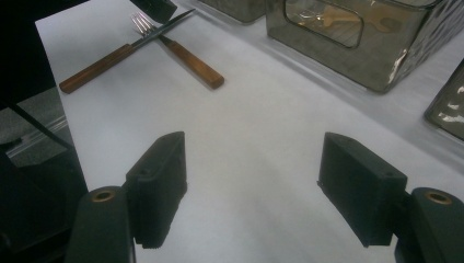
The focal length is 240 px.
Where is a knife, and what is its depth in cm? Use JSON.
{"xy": [91, 72], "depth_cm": 28.6}
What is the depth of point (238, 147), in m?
0.198
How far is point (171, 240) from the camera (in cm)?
16.2
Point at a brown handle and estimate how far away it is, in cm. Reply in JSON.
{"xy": [72, 83], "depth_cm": 27.8}
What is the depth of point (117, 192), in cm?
6.8
